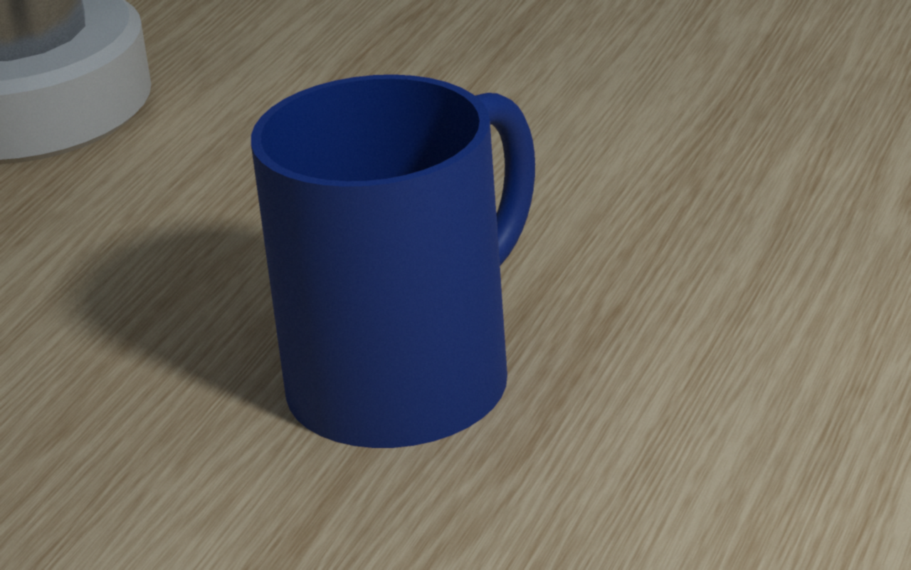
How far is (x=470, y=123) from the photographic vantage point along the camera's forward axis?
62.2cm

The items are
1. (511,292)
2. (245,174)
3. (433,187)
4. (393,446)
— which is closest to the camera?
(433,187)

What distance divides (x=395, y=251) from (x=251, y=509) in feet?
0.286

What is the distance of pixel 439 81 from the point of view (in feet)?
2.068

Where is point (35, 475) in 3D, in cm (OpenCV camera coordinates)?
(-12.7, 5.7, 62.6)

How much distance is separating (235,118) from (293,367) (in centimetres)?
21.5

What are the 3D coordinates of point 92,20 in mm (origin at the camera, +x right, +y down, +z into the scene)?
(-144, -105, 824)

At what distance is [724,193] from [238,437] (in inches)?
8.26

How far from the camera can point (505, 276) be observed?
0.704 metres

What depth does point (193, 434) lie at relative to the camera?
2.095ft

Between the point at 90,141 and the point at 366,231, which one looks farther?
the point at 90,141

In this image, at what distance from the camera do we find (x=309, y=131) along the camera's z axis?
636mm

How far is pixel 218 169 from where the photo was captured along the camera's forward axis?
2.573ft

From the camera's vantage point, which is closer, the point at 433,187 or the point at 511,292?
the point at 433,187

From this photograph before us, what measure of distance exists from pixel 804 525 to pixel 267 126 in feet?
0.637

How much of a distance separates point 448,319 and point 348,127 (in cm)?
7.5

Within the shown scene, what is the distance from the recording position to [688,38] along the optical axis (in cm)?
85.3

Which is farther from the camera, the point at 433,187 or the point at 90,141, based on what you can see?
the point at 90,141

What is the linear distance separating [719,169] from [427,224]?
0.199m

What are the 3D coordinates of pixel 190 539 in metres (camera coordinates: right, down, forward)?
(-0.076, 0.073, 0.594)

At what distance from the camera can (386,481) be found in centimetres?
61.1

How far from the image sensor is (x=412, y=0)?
0.904m

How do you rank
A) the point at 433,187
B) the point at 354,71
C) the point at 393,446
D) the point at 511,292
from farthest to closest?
the point at 354,71, the point at 511,292, the point at 393,446, the point at 433,187
